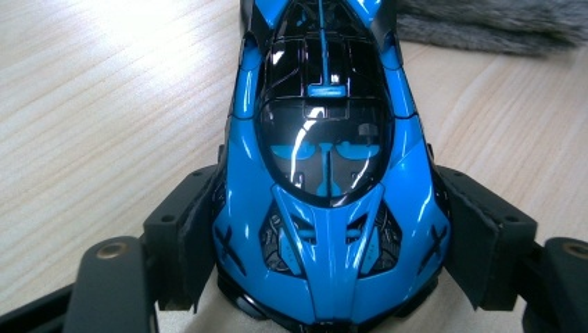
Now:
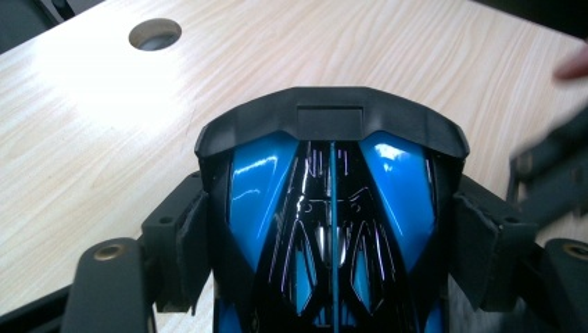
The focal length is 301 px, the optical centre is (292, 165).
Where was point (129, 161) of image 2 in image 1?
out of view
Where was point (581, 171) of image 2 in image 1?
out of view
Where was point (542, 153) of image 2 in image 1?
moved
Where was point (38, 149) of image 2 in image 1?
out of view
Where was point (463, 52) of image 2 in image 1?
out of view
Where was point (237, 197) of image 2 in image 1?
moved
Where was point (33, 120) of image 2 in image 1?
out of view
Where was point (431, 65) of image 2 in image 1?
out of view
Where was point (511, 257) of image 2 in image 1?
on the gripper
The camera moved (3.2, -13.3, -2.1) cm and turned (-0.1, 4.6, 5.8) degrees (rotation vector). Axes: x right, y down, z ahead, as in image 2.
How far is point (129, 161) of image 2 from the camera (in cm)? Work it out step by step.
In image 1: out of view, so can't triangulate
Depth: about 21.6 cm
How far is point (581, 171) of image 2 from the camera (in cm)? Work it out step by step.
In image 1: out of view, so can't triangulate
Depth: about 10.2 cm
